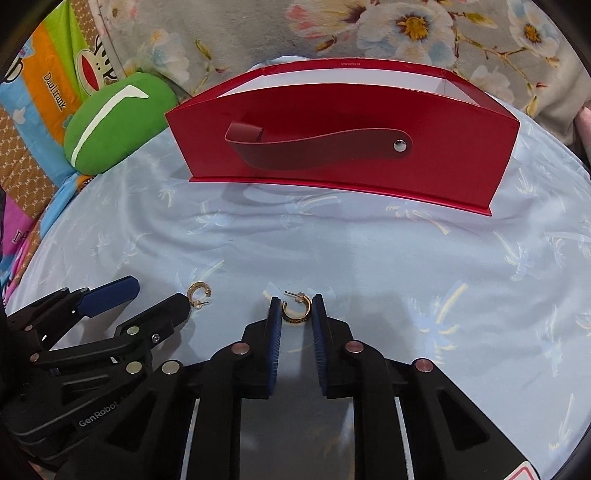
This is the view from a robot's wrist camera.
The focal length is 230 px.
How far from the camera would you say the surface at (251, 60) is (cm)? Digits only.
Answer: 40.0
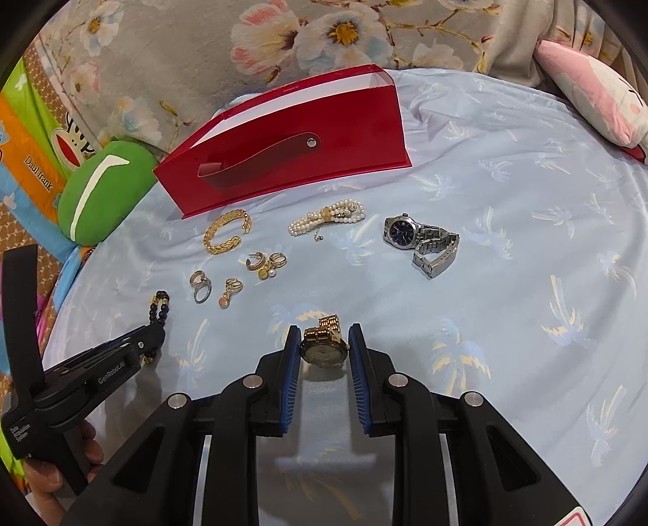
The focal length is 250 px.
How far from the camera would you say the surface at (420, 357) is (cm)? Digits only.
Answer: 12.5
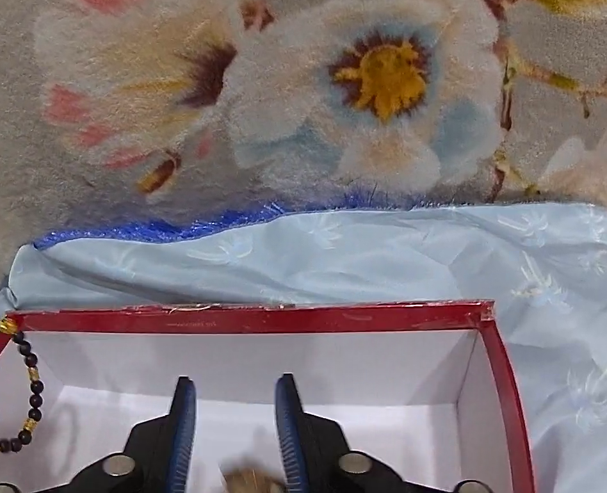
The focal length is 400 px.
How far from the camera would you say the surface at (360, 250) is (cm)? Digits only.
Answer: 28.6
